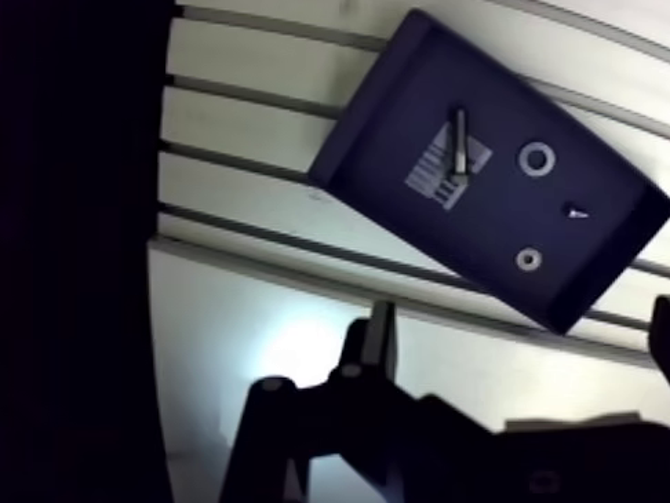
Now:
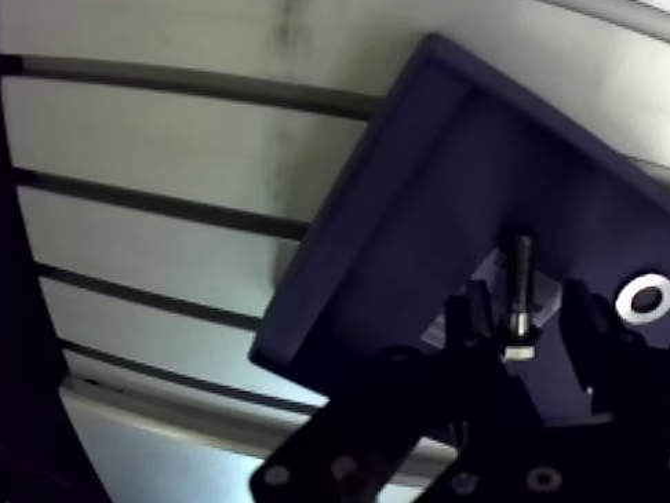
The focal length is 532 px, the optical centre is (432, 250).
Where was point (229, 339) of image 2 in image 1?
[286, 191]
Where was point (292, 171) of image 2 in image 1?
[341, 78]
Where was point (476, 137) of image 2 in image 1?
[436, 59]
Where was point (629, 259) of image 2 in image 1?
[524, 132]
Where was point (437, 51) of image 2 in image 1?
[416, 9]
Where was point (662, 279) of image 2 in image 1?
[545, 146]
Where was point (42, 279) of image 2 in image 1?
[161, 153]
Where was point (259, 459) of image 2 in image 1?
[288, 292]
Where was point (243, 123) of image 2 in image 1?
[318, 51]
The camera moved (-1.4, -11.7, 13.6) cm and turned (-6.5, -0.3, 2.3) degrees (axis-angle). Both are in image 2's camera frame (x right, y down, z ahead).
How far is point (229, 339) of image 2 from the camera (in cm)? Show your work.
In image 1: (286, 191)
Lens distortion: too large to triangulate
Estimated depth ≈ 21.8 cm
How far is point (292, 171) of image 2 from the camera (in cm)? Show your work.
In image 1: (341, 78)
Lens distortion: too large to triangulate
Estimated depth ≈ 17.2 cm
